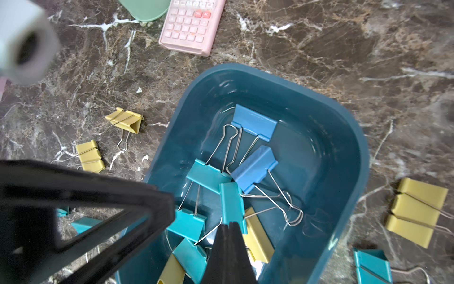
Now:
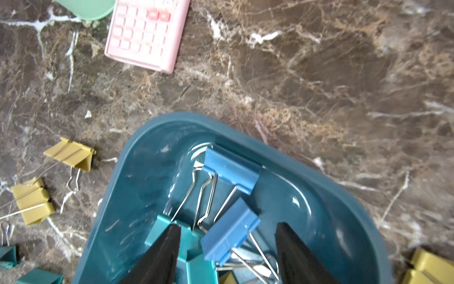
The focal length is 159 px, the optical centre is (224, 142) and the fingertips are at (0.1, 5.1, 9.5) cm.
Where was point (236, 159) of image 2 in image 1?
[258, 112]
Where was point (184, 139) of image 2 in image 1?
[219, 99]
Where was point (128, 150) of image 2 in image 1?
[186, 94]
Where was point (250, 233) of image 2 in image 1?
[269, 172]
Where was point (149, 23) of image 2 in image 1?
[195, 19]
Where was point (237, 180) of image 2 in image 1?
[258, 129]
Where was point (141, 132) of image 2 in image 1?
[196, 81]
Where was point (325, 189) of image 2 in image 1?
[331, 109]
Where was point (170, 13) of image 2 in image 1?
[210, 12]
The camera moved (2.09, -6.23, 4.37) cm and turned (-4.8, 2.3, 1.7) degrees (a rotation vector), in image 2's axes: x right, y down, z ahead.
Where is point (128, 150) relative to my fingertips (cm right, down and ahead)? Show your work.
In image 1: (186, 94)
Lens distortion: small
Without the rotation = (186, 94) rotated by (4.8, -2.3, -1.7) degrees = (176, 80)
Parallax in y = 80 - 150 = -70 px
Pixels from centre = 80 - 142 = -62 px
Depth = (focal length × move down - pixels from centre × move ahead) / parallax = (159 × (-6.23) - (-62) × 4.37) / (-70) = (-990.57 - (-270.94)) / (-70) = -719.63 / (-70) = 10.3 cm
Right of the camera = (x - centre x) × depth / focal length = (128 - 224) × 10.3 / 159 = -6.2 cm
Down from the camera = (y - centre y) × depth / focal length = (150 - 142) × 10.3 / 159 = 0.5 cm
Offset = (right, down, depth) - fingertips = (-6.2, 0.5, 10.3) - (0.1, 5.1, 9.5) = (-6.3, -4.6, 0.8) cm
Between the fingers? no
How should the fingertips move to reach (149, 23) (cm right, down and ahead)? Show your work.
In image 1: (195, 19)
Lens distortion: small
Without the rotation = (195, 19) rotated by (4.8, -2.3, -1.7) degrees = (182, -4)
Parallax in x = 182 - 149 = 33 px
Pixels from centre = 182 - 224 = -42 px
Depth = (focal length × move right - pixels from centre × move ahead) / parallax = (159 × 2.09 - (-42) × 4.37) / 33 = (332.31 - (-183.54)) / 33 = 515.85 / 33 = 15.6 cm
Right of the camera ≈ -7.4 cm
Down from the camera ≈ -10.9 cm
Offset = (right, down, depth) - fingertips = (-7.4, -10.9, 15.6) - (0.1, 5.1, 9.5) = (-7.5, -16.0, 6.1) cm
Between the fingers? no
